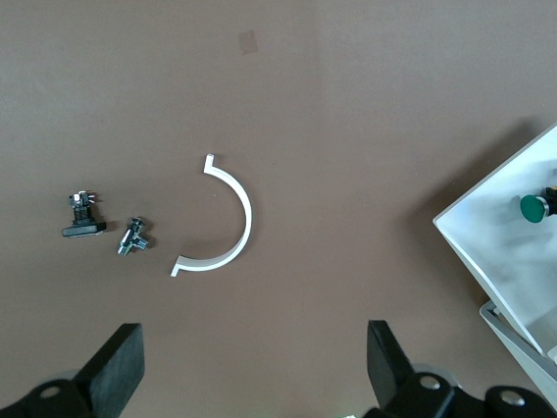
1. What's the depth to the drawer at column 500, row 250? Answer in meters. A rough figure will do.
~0.56 m.
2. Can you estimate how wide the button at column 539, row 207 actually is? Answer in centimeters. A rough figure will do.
~3 cm.
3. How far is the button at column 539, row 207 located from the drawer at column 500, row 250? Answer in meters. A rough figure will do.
~0.09 m.
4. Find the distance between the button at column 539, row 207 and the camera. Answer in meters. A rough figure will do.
~0.51 m.
